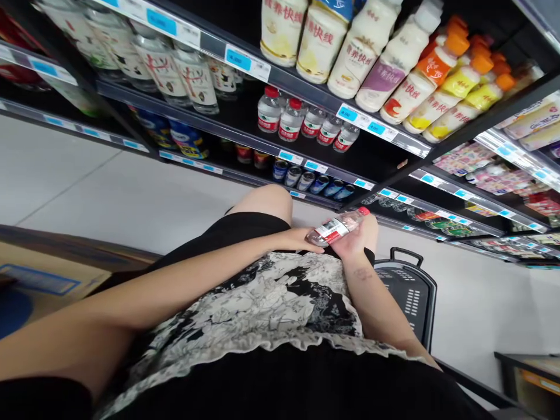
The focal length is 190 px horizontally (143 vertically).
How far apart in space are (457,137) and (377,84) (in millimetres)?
244

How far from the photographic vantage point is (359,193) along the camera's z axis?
2.703 feet

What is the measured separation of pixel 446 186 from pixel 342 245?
0.48 m

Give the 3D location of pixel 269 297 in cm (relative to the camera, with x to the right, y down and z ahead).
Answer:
(-1.1, 16.1, 28.7)

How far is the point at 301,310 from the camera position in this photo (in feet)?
0.86

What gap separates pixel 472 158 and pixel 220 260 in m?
0.73

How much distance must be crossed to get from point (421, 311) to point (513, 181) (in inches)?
30.05

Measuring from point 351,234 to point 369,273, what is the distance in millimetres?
129

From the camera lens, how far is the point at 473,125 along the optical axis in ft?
0.93

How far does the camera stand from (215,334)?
25.3 cm

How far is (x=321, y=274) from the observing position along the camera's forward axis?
1.194 feet

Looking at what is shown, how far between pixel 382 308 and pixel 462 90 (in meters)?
0.58

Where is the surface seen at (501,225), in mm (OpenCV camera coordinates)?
(1239, 128, 690)

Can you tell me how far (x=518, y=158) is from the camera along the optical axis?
27.8 cm

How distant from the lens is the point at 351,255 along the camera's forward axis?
0.41 metres

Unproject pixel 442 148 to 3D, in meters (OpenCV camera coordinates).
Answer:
(0.404, -0.215, 0.364)

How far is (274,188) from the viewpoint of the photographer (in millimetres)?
584

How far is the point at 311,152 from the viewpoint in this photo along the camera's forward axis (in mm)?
1117
